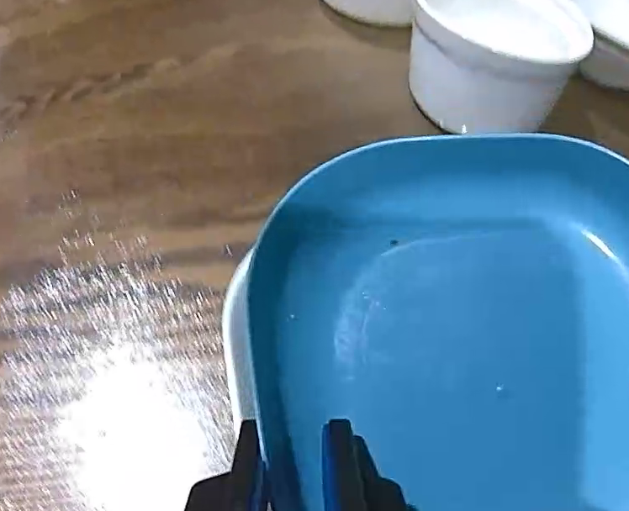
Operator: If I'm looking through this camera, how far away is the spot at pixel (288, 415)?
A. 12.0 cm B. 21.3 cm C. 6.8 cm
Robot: A. 12.0 cm
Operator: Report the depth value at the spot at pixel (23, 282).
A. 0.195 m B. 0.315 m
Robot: A. 0.195 m
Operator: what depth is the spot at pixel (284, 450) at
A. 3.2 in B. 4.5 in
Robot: B. 4.5 in
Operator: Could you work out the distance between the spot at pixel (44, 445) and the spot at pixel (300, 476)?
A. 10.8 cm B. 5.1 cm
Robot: A. 10.8 cm
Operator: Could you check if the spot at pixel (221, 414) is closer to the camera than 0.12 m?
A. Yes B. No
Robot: B. No
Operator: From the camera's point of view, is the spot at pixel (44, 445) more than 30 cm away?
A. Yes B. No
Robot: B. No
